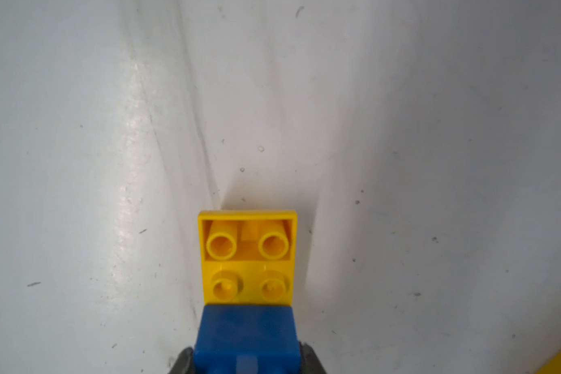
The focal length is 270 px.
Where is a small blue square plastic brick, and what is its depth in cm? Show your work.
Location: (246, 351)
Endpoints: (197, 369), (298, 372)
Apparent span = √((298 − 197)² + (372 − 369)²) = 101 px
Physical span ≈ 2.9 cm
Depth = focal length × physical span / apparent span = 270 × 2.9 / 101 = 7.8 cm
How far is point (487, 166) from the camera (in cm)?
10.6
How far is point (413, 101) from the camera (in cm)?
10.1
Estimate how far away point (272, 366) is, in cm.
7.6
